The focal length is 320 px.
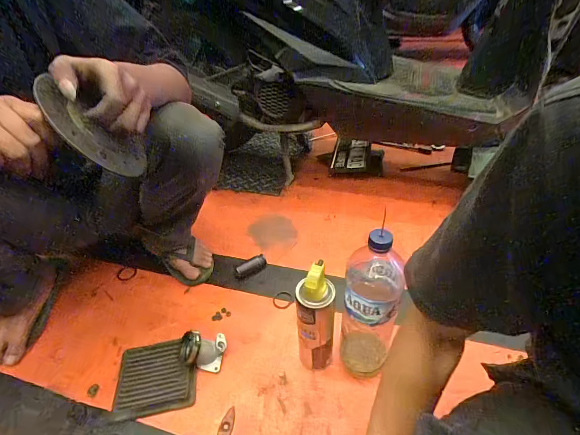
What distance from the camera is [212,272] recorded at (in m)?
0.795

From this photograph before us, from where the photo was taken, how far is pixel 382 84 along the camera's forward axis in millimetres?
839

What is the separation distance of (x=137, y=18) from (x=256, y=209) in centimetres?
57.0

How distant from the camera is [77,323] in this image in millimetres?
730

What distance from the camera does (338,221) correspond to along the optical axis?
3.141 feet

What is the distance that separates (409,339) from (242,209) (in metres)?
0.701

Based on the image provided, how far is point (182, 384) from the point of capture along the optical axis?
1.935ft

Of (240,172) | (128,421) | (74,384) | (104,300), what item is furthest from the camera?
(240,172)

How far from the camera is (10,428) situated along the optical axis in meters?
0.574

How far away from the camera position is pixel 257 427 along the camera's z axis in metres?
0.537

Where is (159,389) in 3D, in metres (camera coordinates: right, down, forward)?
(-0.236, 0.312, 0.586)

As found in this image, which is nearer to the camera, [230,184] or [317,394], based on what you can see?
[317,394]

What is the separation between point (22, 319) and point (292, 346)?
0.592 m

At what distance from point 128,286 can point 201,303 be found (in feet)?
0.695

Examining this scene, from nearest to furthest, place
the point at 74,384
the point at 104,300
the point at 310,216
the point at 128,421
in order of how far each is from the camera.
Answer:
the point at 128,421
the point at 74,384
the point at 104,300
the point at 310,216

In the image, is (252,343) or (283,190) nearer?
(252,343)

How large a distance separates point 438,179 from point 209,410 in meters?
1.040

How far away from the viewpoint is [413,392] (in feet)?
1.164

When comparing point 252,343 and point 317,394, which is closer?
point 317,394

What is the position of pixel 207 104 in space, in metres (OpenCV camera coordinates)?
(-0.255, -0.352, 1.001)

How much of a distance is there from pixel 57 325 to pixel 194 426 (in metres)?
0.418

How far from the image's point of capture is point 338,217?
0.962m

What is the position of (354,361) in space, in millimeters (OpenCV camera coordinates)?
(119, 265, 592)
